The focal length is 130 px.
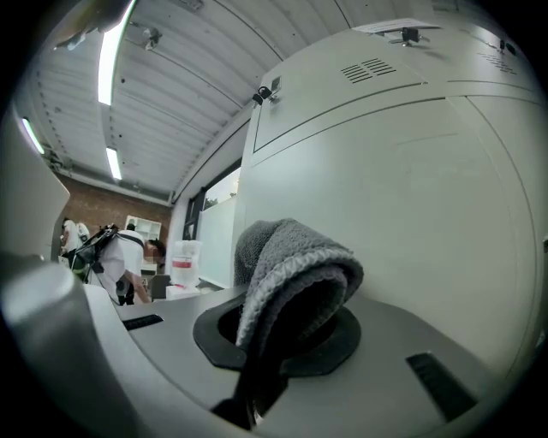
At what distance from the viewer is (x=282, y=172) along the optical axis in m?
0.14

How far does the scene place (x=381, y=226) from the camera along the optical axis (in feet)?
0.24

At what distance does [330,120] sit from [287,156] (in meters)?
0.07

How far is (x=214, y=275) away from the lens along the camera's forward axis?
1651mm

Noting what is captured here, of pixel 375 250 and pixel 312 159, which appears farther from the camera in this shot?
pixel 312 159

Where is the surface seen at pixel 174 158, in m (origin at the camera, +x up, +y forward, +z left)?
(1.185, 2.044, 2.081)

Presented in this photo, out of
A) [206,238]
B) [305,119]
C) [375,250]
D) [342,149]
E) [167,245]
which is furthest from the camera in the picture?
[167,245]

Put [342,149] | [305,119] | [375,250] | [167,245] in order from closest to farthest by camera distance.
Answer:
[375,250], [342,149], [305,119], [167,245]

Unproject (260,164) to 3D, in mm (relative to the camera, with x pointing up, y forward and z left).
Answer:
(76, 177, 25)

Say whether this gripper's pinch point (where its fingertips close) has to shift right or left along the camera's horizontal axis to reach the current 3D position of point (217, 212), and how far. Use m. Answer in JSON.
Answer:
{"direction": "left", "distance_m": 0.964}

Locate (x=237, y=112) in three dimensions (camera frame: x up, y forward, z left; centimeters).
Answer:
(136.6, 136.2, 52.8)

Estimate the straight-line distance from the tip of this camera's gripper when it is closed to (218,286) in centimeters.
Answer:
185.2

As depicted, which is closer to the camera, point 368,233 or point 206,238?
point 368,233

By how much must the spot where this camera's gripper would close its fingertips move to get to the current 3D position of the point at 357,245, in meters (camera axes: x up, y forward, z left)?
(0.033, -0.025, -0.062)

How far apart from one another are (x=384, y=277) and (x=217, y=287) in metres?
2.04

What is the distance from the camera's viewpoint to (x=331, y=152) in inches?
4.33

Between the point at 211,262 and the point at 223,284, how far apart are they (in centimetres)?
45.5

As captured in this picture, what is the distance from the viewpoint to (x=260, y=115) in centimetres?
22.8

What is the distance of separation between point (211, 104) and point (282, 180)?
194.4 cm

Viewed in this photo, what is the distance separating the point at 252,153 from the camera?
0.20m

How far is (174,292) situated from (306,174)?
55.92 inches

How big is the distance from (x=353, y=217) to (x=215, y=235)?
2.06 meters

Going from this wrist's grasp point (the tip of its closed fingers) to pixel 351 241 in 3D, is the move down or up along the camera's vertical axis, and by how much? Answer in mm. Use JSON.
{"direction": "up", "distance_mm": 36}

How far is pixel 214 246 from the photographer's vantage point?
70.90 inches

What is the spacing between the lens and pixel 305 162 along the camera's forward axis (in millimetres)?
127

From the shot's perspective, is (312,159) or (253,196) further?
(253,196)

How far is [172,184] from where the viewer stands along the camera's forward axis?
290.8 cm
